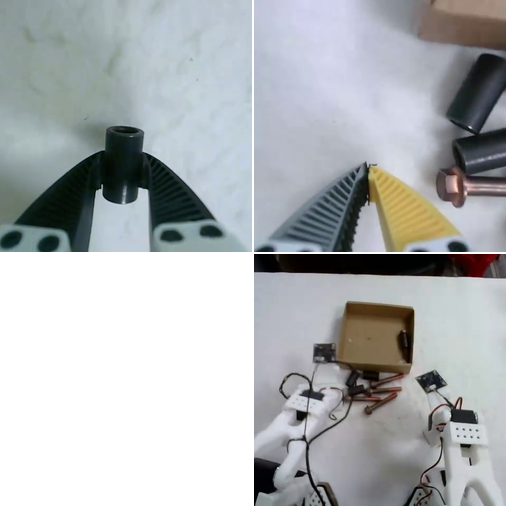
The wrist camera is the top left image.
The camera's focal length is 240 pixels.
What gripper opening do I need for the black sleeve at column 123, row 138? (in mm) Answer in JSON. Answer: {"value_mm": 20}
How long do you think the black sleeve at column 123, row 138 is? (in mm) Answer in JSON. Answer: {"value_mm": 40}
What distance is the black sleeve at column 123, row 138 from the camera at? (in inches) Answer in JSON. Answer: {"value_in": 4.5}
